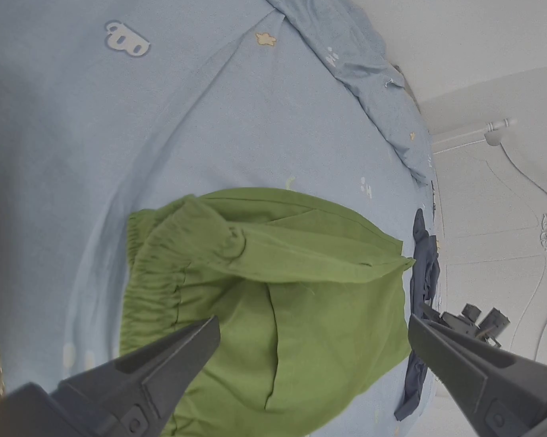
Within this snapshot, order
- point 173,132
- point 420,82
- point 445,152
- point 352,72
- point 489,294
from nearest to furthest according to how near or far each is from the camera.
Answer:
point 173,132 → point 352,72 → point 489,294 → point 445,152 → point 420,82

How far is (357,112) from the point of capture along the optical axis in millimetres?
406

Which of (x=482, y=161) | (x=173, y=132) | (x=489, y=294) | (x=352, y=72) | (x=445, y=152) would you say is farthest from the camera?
(x=445, y=152)

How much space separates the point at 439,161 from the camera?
36.18 inches

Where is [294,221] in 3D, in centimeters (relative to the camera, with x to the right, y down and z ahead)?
(2.2, 0.3, 21.7)

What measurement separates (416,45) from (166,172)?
1.612m

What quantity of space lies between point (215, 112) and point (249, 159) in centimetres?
5.7

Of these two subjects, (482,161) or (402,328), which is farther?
(482,161)

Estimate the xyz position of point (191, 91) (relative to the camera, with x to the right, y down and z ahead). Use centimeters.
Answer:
(-8.1, -11.8, 17.4)

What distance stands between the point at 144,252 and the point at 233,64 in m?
0.222

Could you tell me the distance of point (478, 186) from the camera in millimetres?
706

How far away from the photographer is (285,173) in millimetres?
237

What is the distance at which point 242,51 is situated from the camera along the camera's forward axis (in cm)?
21.8

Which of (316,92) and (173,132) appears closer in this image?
(173,132)

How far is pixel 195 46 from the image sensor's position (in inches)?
7.00

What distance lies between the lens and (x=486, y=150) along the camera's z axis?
698 mm

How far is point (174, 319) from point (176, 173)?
0.107 meters

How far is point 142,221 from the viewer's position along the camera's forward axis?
0.129m

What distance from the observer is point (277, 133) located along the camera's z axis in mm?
237

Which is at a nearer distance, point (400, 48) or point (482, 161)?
point (482, 161)

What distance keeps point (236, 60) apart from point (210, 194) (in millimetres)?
173

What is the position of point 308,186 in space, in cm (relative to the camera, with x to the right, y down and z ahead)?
(4.4, -4.1, 25.8)

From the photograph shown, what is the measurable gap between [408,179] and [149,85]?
2.387ft
